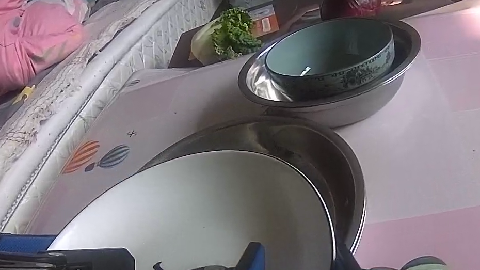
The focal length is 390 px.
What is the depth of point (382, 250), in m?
0.22
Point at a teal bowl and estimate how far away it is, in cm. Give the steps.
Pixel: (332, 57)
Edge pixels: (271, 76), (393, 37)
Apparent span = √((393 − 271)² + (76 − 37)²) = 128 px
Real span ≈ 10.8 cm
Distance = focal length × real span ÷ apparent span = 390 × 10.8 ÷ 128 = 32.9 cm
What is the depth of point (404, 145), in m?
0.29
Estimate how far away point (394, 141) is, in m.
0.29
